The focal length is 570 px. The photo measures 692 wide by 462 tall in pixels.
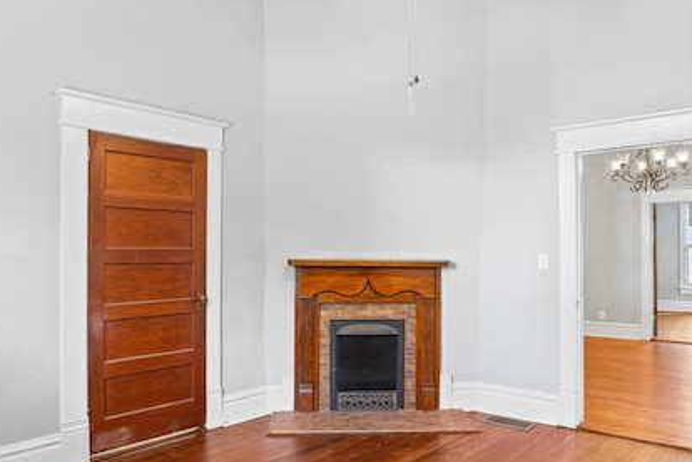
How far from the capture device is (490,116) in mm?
4761

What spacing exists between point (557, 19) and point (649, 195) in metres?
4.85

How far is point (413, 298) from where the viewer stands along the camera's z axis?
4.62 meters

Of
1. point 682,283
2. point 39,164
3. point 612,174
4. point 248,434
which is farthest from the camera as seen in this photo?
point 682,283

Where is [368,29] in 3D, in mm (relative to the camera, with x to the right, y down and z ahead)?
(186, -1649, 4738)

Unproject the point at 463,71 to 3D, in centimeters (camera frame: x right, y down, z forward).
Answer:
(97, -131, 476)

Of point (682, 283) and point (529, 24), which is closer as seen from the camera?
point (529, 24)

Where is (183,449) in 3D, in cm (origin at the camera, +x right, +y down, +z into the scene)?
(-109, 146, 379)

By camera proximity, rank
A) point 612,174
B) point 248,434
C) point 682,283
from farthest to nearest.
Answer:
point 682,283
point 612,174
point 248,434

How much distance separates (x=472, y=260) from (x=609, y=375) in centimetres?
239

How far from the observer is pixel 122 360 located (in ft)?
12.3

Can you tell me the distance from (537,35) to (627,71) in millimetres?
774

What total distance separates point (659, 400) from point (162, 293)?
13.8ft

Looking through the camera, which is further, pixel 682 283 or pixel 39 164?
pixel 682 283

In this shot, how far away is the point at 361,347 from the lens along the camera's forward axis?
15.1 feet

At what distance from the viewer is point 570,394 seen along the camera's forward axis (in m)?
4.25

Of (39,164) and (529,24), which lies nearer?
(39,164)

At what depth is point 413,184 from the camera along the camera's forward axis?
4.73 m

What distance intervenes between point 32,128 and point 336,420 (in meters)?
2.86

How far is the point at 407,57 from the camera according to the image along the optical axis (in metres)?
4.73

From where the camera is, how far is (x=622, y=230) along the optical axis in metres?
8.42

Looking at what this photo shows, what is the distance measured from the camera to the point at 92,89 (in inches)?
142

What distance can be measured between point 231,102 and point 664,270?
10.9 metres
